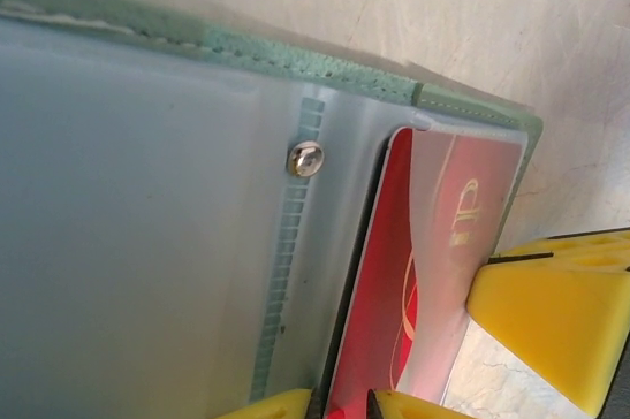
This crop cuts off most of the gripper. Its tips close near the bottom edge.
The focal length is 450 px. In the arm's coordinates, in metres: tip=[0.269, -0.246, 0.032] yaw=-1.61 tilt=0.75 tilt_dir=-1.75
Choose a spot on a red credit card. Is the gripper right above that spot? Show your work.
Red credit card: pixel (377, 311)
Where the gripper would land: (328, 398)
Error right in the picture ≈ 0.013 m
Error up in the picture ≈ 0.016 m
Picture right, in the arm's axes = (cos(yaw), sin(yaw)) = (cos(-1.61), sin(-1.61)) = (-0.039, -0.999)
Picture up, in the arm's axes = (-sin(yaw), cos(yaw)) = (0.999, -0.039)
Move = error right × picture right + error up × picture up = 0.013 × (-0.039, -0.999) + 0.016 × (0.999, -0.039) = (0.015, -0.014) m
Goal = tip + move = (0.269, -0.246) + (0.015, -0.014) = (0.284, -0.260) m
Length of the move = √(0.015² + (-0.014)²) = 0.021 m
Lined up (within 0.02 m)? 0.021 ≥ 0.02, so no
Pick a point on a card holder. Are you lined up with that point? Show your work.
Card holder: pixel (268, 55)
Where the gripper would land: (328, 398)
Error right in the picture ≈ -0.003 m
Error up in the picture ≈ 0.067 m
Picture right, in the arm's axes = (cos(yaw), sin(yaw)) = (cos(-1.61), sin(-1.61)) = (-0.039, -0.999)
Picture up, in the arm's axes = (-sin(yaw), cos(yaw)) = (0.999, -0.039)
Move = error right × picture right + error up × picture up = -0.003 × (-0.039, -0.999) + 0.067 × (0.999, -0.039) = (0.067, 0.000) m
Goal = tip + move = (0.269, -0.246) + (0.067, 0.000) = (0.336, -0.246) m
Length of the move = √(0.067² + 0.000²) = 0.067 m
Lined up (within 0.02 m)? 0.067 ≥ 0.02, so no
